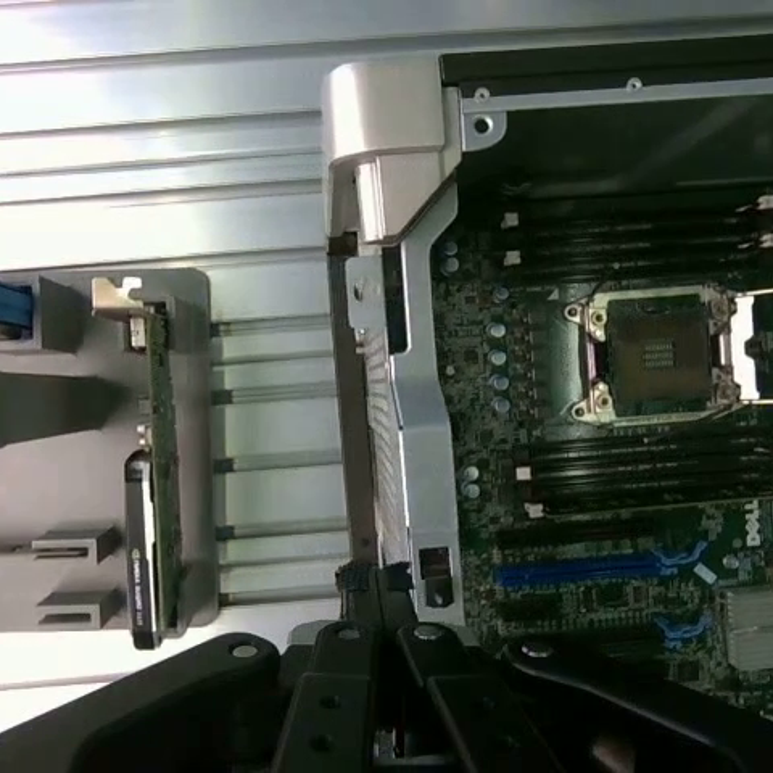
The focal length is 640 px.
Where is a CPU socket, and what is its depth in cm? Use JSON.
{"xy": [654, 345], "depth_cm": 35.4}
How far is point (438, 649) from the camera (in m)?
0.104
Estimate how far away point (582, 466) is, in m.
0.354
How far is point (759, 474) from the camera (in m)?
0.355
